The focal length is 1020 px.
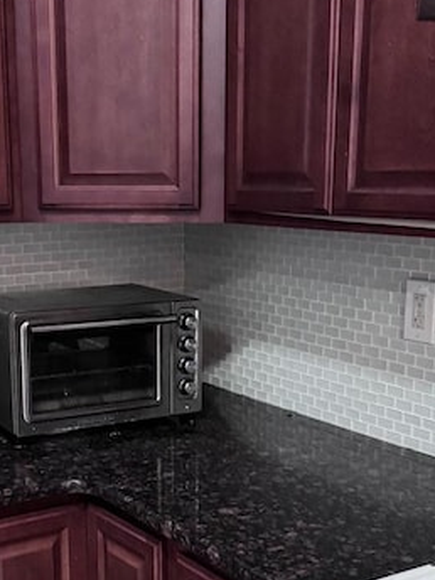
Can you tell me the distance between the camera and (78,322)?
6.80 feet

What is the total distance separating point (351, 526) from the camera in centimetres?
164

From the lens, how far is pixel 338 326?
7.18ft

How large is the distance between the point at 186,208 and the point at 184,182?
0.05 meters

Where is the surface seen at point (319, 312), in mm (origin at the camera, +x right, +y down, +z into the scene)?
(219, 52, 2237)

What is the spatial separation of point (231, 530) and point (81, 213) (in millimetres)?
775

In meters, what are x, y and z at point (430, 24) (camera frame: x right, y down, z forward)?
(0.31, -0.39, 1.57)

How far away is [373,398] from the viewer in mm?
2113

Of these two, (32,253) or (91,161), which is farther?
(32,253)

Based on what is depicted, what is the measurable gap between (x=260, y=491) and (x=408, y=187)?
0.58 meters

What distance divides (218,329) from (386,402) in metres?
0.59

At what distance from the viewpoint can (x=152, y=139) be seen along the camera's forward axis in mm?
2035

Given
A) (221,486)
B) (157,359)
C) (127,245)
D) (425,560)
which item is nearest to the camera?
(425,560)

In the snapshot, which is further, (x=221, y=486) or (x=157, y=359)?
(x=157, y=359)

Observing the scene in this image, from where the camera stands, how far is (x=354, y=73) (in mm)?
1693

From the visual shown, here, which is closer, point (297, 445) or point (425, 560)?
point (425, 560)

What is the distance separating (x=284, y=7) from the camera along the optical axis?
72.4 inches

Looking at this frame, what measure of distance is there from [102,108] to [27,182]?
212 millimetres

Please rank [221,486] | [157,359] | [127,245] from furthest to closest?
[127,245], [157,359], [221,486]

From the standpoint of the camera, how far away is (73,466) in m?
1.94

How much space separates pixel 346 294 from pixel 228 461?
447mm

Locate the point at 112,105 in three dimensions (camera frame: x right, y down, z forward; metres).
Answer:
(-0.21, -0.36, 2.05)

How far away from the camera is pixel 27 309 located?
208 centimetres
